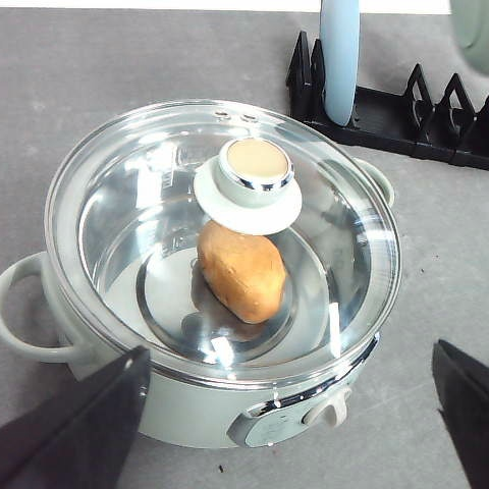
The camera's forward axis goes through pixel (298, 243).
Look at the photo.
**Question:** Taking the camera as the origin, where is the lid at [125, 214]? Express it as x, y, z in millimeters along x right, y down, z forward.
**Answer:** (-136, -23, 366)

**Question:** What is the position of the potato in millimeters, measured from the camera along the axes x right, y down, z forward?
**Answer:** (-42, 20, 347)

